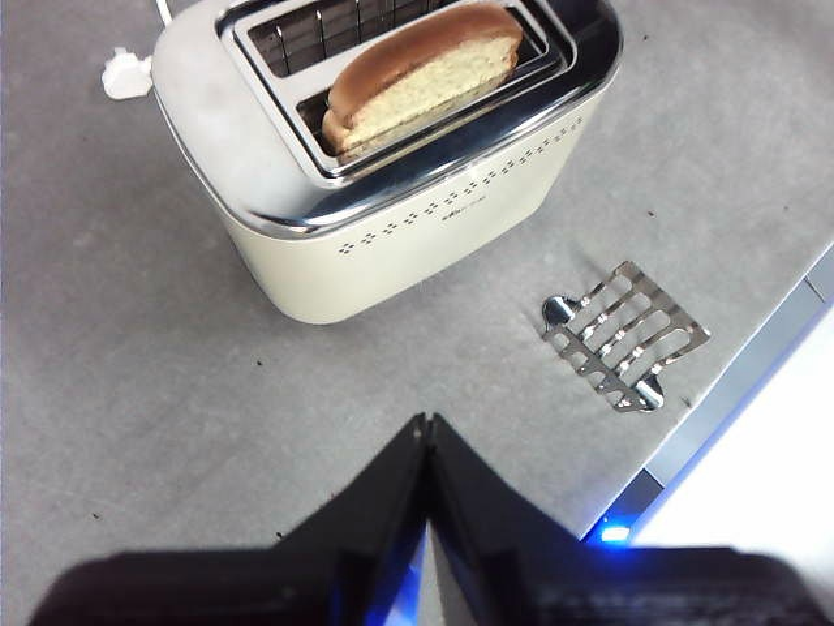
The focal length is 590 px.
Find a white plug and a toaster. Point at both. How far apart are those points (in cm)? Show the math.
White plug: at (125, 72), depth ≈ 48.4 cm
Toaster: at (392, 157), depth ≈ 29.8 cm
Offset in the image plane ≈ 25.6 cm
Depth offset = 48.4 - 29.8 = 18.6 cm
Total distance = sqrt(offset in the image plane^2 + depth offset^2) = sqrt(25.6^2 + 18.6^2) = 31.6 cm
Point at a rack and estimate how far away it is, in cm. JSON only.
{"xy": [626, 334], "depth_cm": 47.6}
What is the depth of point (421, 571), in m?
0.41
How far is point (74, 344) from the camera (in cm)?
43.4
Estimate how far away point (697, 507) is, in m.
0.45
